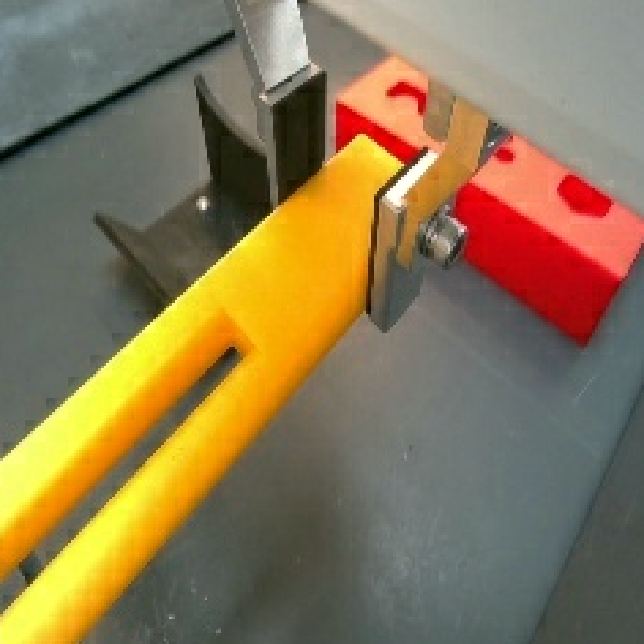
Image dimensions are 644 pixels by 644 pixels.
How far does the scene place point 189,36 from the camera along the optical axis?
0.492m

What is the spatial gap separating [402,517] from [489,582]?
0.049 meters

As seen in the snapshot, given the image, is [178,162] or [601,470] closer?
[601,470]

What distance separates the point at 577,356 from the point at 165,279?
276 mm

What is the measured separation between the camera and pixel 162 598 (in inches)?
8.26

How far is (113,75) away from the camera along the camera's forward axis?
0.447m

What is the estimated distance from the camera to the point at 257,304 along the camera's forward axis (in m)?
0.134

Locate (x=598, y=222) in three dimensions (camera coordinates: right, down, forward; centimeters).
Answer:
(17.8, -4.8, 27.3)

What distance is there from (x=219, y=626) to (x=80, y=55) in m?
0.437

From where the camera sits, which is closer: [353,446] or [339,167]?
[339,167]

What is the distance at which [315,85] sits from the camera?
145 mm

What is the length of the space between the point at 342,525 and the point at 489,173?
0.672 ft

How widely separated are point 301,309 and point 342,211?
0.036m

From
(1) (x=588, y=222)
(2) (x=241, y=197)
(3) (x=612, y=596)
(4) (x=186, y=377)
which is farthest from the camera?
(2) (x=241, y=197)

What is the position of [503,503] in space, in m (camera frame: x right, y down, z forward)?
(0.100, 0.075, 0.233)

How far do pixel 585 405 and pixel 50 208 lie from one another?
425 mm

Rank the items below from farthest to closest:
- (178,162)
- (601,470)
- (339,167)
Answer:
(178,162)
(601,470)
(339,167)

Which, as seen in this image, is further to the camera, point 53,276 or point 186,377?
point 53,276

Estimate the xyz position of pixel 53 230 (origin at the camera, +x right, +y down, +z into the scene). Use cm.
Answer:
(-22.2, -5.7, 34.9)

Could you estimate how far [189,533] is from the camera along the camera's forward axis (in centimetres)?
22.6

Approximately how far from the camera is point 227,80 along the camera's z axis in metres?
0.471

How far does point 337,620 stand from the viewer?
8.05 inches

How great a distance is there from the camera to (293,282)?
0.454 feet
